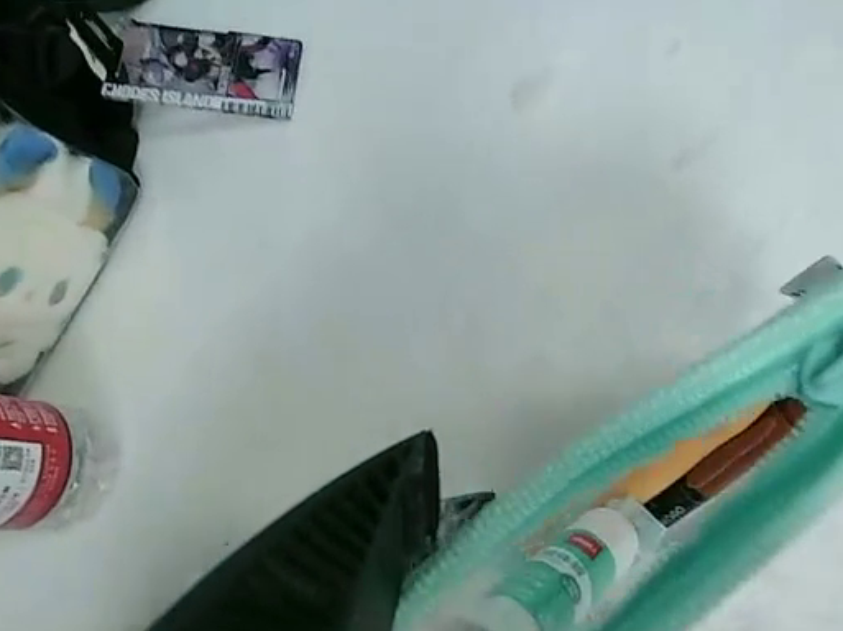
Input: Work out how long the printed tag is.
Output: 3.6 in.
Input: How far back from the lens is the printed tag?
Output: 15.5 in.
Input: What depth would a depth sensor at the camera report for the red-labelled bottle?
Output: 12.5 in.
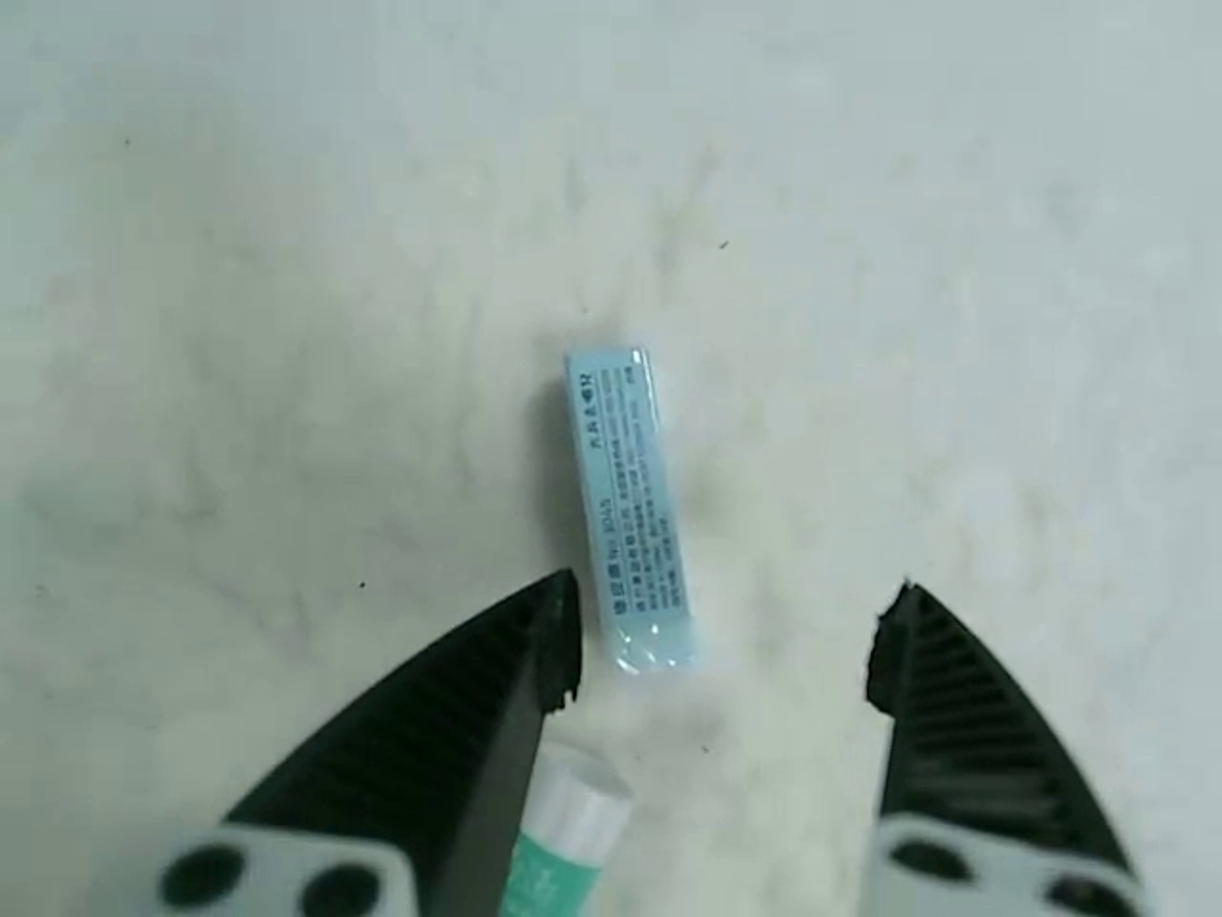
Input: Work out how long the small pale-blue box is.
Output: 2.4 in.
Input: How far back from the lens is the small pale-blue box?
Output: 6.4 in.
